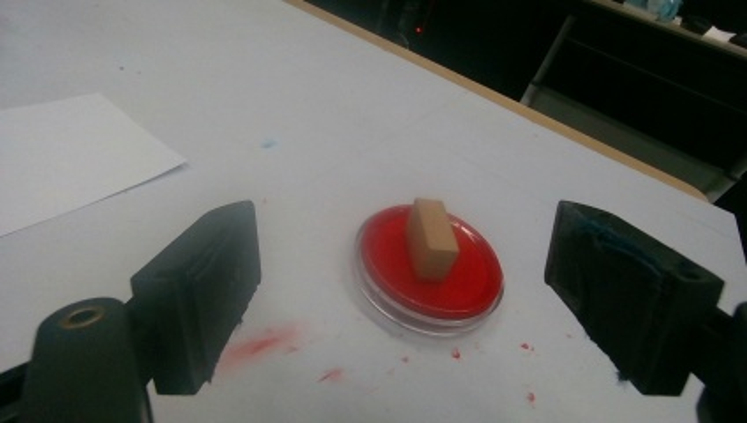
[request] Find the depth of the small wooden stamp block. I need it in cm. Roughly is fine. Leave out the unit.
[reply] 17
[request] I'd like the real length of the small wooden stamp block, please. I need it in cm. Roughly is fine. Leave out the unit.
[reply] 4
